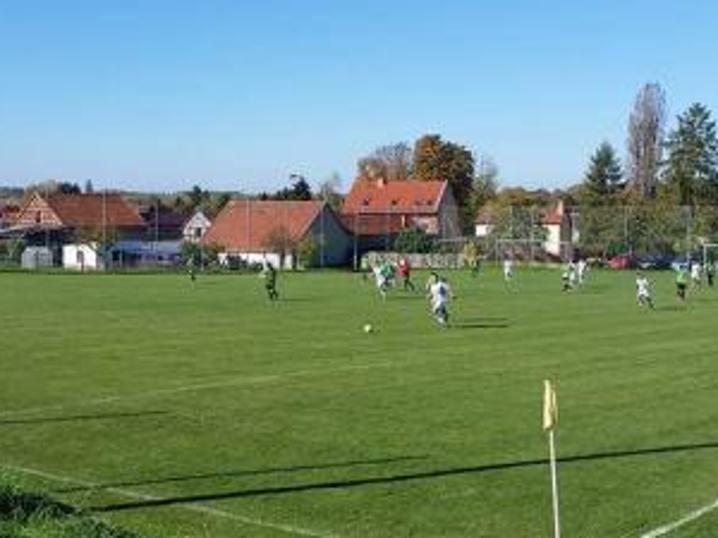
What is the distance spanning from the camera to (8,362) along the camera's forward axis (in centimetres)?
2520

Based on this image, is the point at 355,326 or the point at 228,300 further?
the point at 228,300

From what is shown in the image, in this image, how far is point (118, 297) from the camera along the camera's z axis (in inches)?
2021

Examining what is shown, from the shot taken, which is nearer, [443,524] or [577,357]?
[443,524]

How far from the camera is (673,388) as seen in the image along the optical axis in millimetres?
22636

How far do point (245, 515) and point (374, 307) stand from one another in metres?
33.5

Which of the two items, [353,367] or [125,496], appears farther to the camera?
[353,367]

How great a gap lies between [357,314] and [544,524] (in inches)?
1164

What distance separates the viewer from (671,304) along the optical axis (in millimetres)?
50200

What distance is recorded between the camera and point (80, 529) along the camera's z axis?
19.0 feet

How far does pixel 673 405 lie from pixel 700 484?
6.36m

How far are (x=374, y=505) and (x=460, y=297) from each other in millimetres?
40462

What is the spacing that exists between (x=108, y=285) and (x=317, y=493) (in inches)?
2046

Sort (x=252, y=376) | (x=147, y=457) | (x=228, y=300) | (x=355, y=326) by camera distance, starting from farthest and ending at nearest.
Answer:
(x=228, y=300)
(x=355, y=326)
(x=252, y=376)
(x=147, y=457)

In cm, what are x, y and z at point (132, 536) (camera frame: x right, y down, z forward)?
(-122, 144, 616)

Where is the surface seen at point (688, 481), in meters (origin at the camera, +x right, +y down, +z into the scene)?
(4.06, 2.64, 14.41)

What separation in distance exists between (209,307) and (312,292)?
1205 cm

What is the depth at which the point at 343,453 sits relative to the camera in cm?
1562

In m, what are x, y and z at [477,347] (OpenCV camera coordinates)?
(3.05, 2.04, 30.00)

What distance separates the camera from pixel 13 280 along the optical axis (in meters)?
68.0

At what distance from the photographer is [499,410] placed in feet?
64.1

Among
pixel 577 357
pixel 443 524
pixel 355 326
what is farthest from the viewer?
pixel 355 326

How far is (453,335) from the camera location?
110ft
